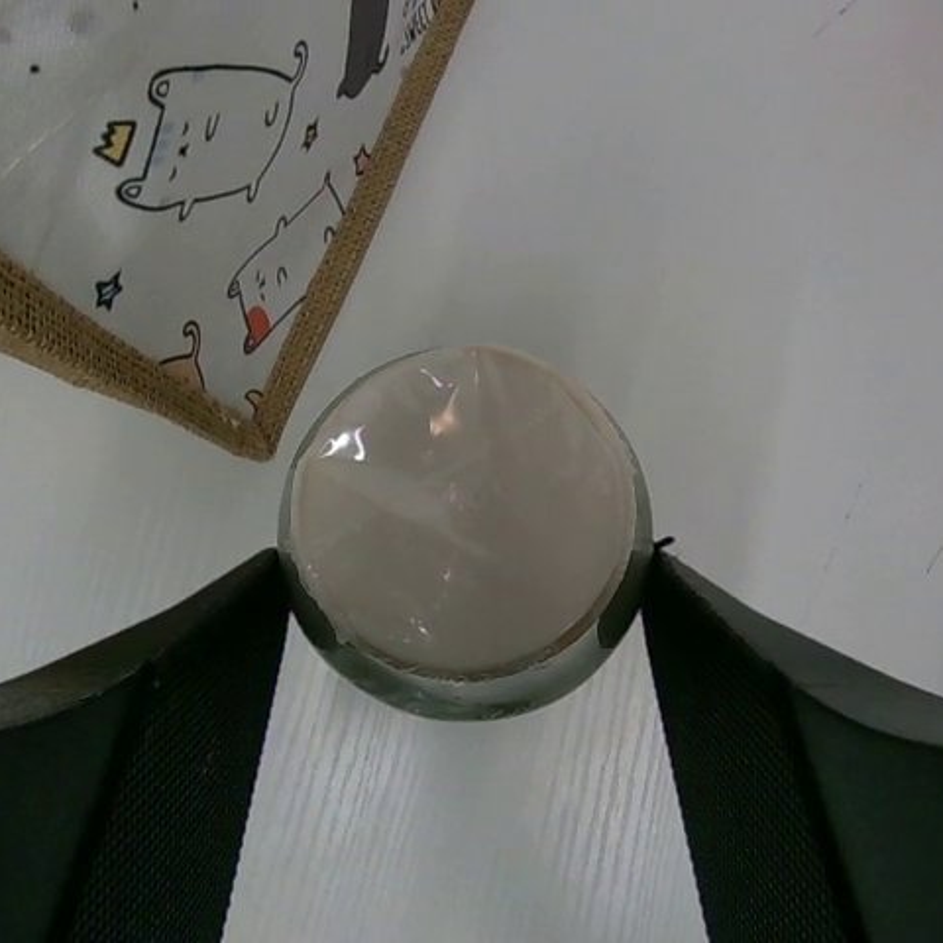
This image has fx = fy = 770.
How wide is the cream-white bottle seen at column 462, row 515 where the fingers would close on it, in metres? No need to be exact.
0.06 metres
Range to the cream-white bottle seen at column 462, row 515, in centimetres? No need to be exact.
13 centimetres
